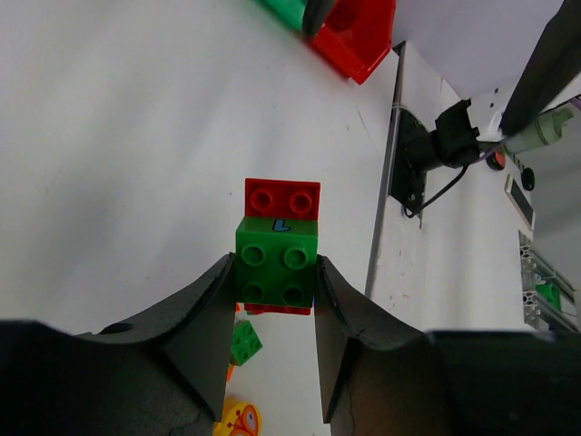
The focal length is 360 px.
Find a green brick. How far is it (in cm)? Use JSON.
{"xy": [275, 261], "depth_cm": 13.5}
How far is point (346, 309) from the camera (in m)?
0.09
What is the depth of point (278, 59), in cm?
50.0
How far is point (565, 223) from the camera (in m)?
1.24
